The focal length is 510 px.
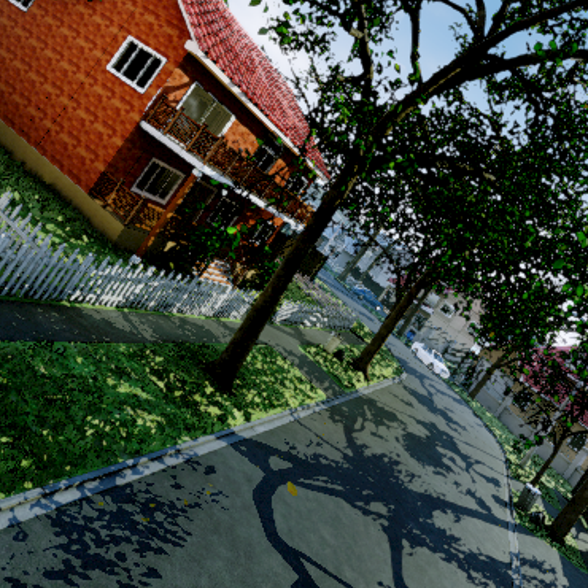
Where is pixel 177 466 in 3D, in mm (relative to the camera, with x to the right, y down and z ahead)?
(-1865, 2759, 8995)

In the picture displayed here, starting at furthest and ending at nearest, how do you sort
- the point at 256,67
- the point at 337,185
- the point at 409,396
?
1. the point at 409,396
2. the point at 256,67
3. the point at 337,185

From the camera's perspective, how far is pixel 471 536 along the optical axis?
47.2 ft

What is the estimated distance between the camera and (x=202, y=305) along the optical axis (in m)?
16.0

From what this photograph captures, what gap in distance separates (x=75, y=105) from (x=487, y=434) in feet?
91.3

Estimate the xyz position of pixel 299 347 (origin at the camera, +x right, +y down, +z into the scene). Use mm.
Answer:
(308, 1997, 20719)

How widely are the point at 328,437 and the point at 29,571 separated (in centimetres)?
924

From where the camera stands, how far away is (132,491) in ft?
25.6

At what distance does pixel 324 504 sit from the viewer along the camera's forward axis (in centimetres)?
1088

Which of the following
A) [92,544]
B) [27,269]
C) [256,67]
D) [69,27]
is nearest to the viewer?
[92,544]

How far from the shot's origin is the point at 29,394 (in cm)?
811

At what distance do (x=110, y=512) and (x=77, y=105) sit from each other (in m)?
14.9

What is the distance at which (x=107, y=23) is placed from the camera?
17.6 m

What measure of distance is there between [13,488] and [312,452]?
741 centimetres

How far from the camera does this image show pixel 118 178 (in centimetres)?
1760

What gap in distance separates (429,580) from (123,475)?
6.68 meters

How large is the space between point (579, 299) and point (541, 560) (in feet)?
40.4

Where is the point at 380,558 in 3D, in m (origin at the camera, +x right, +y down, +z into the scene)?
(1.72, 5.00, 10.34)

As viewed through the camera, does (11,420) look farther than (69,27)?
No

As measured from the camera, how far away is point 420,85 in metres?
11.5

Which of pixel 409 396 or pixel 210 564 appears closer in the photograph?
pixel 210 564

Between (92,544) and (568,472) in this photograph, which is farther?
(568,472)

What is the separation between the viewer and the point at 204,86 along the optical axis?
17.7 metres
